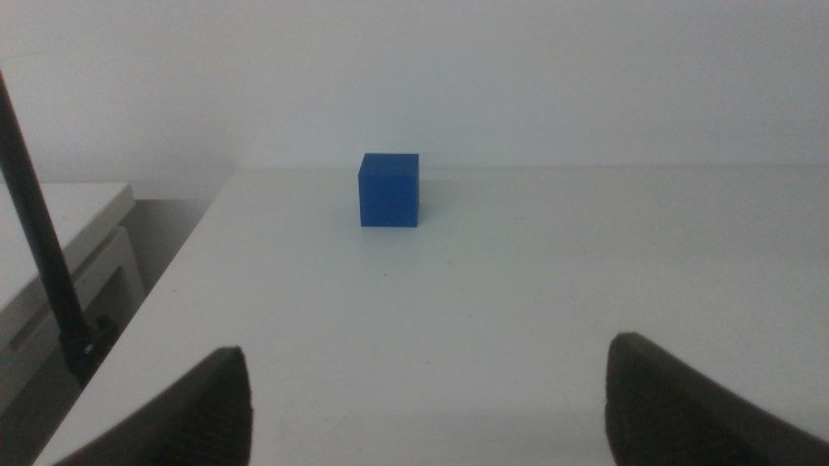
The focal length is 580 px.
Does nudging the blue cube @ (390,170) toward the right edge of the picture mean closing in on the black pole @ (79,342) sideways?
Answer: no
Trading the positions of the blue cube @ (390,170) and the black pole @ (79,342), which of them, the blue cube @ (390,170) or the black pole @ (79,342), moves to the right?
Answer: the black pole
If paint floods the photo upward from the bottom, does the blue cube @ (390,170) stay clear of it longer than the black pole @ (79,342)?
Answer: yes
